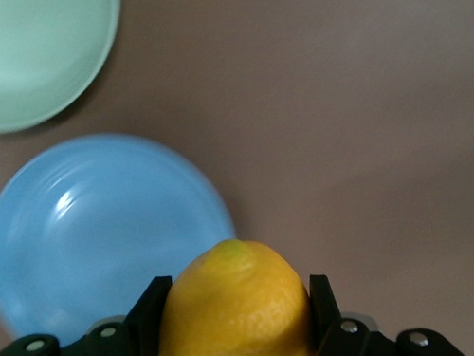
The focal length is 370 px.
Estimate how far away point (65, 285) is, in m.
0.306
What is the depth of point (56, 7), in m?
0.290
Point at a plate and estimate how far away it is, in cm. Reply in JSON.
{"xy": [108, 212], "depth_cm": 30.3}
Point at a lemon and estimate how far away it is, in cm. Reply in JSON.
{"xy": [235, 326], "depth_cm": 12.0}
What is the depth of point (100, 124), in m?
0.304
